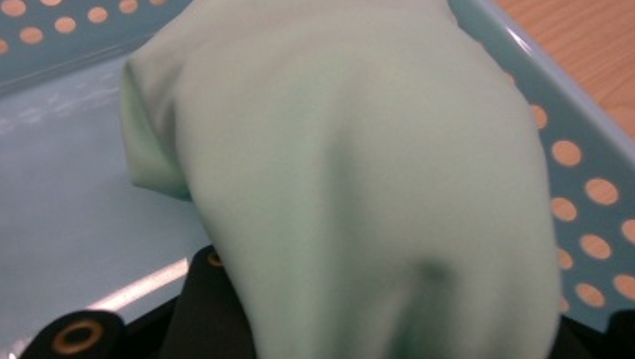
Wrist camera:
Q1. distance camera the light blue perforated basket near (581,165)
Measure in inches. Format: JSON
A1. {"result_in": 5.1}

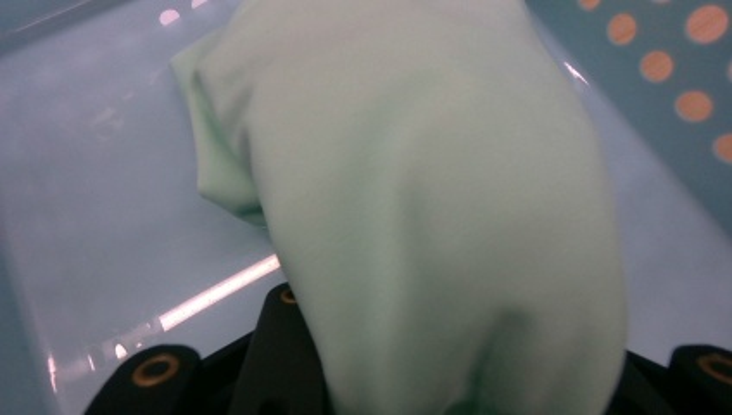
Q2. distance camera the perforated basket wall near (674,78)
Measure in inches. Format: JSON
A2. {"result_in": 4.1}

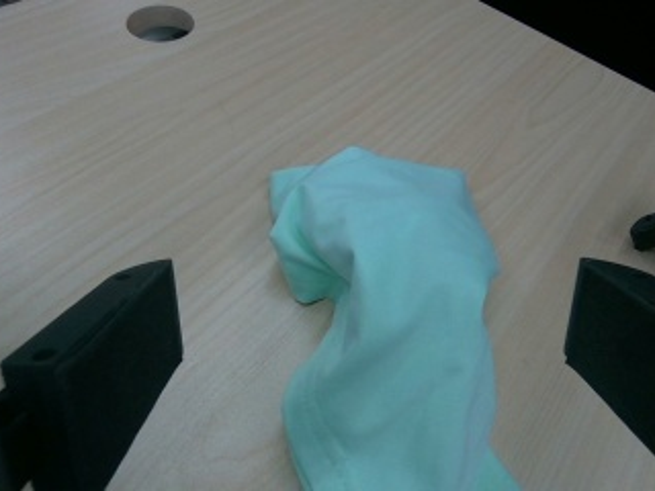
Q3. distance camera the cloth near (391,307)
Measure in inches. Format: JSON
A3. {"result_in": 6.3}

